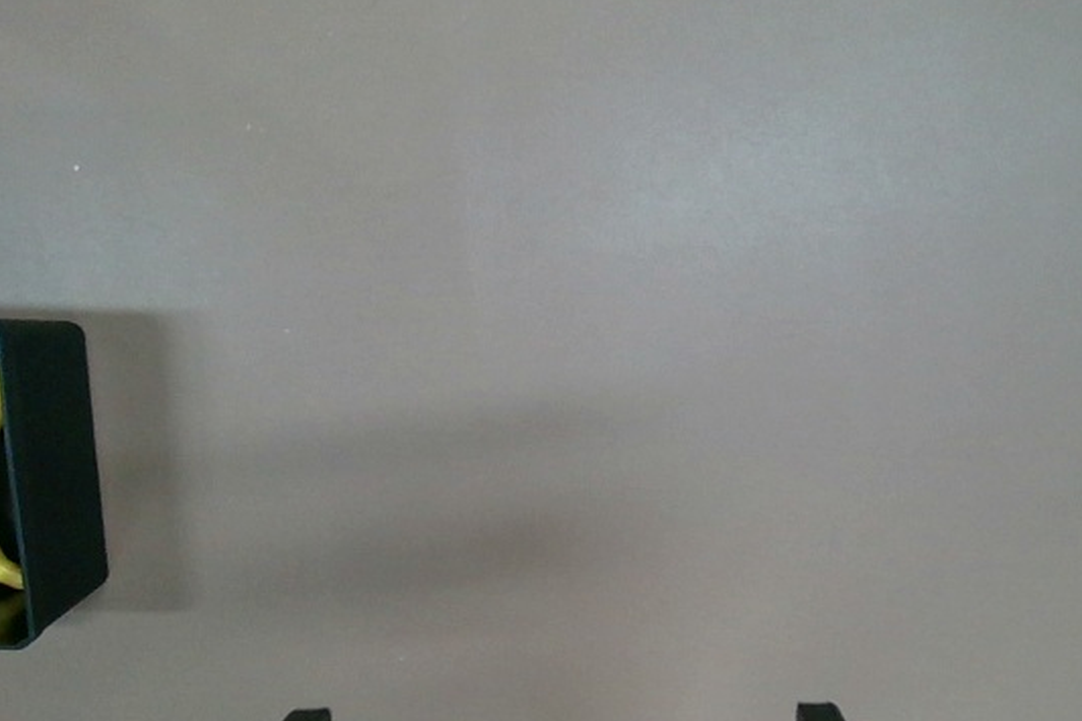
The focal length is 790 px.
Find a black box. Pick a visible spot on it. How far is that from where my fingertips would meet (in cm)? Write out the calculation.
Where the fingertips would meet: pixel (566, 719), depth ≈ 16.4 cm
Black box: pixel (37, 476), depth ≈ 55.8 cm
Ahead = object depth - fingertip depth = 55.8 - 16.4 = 39.4 cm
Right of the fingertips ≈ -40.6 cm
Down from the fingertips ≈ -2.9 cm
Total distance = √(ahead² + right² + down²) = √(39.4² + (-40.6)² + (-2.9)²) = 56.6 cm
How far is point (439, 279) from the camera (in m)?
0.613
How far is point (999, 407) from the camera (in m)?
0.627
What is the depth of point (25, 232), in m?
0.609
